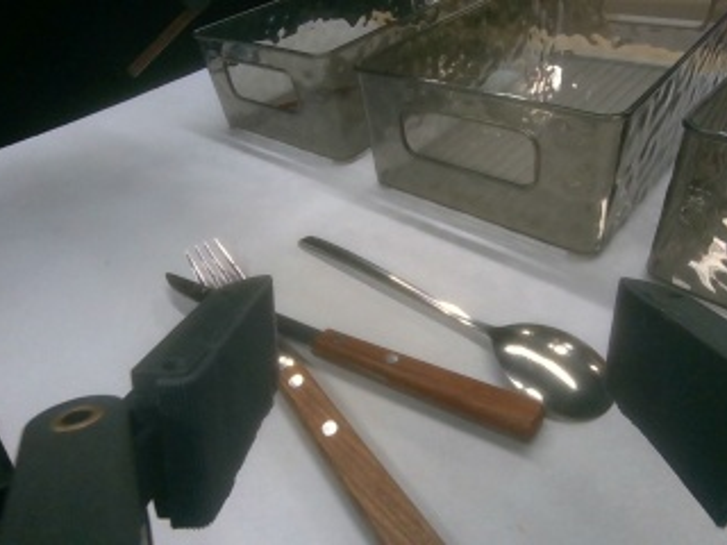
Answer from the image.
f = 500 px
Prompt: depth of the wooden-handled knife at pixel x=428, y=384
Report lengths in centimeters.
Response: About 18.9 centimeters.

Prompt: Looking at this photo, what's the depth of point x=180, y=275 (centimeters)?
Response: About 27.2 centimeters.

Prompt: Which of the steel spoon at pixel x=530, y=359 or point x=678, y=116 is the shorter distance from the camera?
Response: The steel spoon at pixel x=530, y=359.

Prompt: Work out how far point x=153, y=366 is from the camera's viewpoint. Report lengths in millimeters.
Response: About 67 millimeters.

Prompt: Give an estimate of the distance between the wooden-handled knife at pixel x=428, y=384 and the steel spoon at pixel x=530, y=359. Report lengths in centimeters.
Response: About 4.8 centimeters.

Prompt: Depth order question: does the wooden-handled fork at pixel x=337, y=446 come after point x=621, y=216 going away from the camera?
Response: No.

